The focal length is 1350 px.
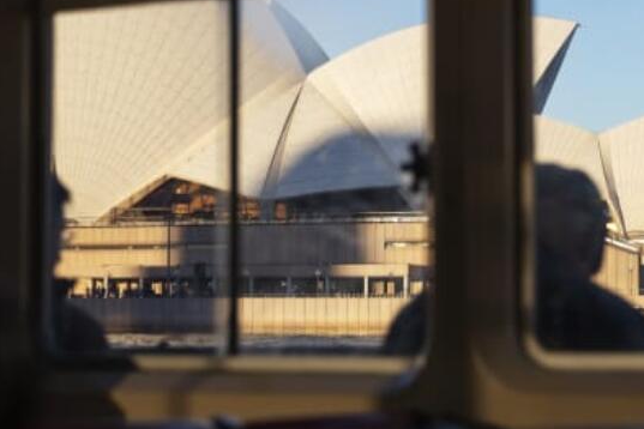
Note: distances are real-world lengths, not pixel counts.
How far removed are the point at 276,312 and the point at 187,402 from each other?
382mm

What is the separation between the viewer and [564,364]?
3555mm

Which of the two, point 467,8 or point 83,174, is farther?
point 83,174

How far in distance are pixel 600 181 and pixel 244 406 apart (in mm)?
1206

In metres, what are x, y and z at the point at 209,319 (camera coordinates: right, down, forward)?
(-0.35, 0.33, 4.25)

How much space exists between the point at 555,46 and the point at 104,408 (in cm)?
175

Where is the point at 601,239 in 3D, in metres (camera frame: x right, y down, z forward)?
(0.77, 0.07, 3.70)

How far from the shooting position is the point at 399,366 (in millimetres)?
3766

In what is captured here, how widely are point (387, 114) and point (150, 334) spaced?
3.53ft

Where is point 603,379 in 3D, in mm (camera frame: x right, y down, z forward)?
(727, 426, 3444)

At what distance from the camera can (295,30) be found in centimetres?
414

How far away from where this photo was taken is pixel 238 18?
4157 millimetres

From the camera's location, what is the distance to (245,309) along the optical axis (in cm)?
417

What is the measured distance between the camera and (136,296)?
4.41 meters

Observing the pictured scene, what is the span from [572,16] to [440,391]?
43.0 inches

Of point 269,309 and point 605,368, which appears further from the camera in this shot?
point 269,309

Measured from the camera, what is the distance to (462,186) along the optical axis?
363cm

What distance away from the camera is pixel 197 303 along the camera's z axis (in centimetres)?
431

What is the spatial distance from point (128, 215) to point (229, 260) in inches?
20.2

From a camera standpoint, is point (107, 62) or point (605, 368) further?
point (107, 62)

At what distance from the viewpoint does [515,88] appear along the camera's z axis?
3.67m
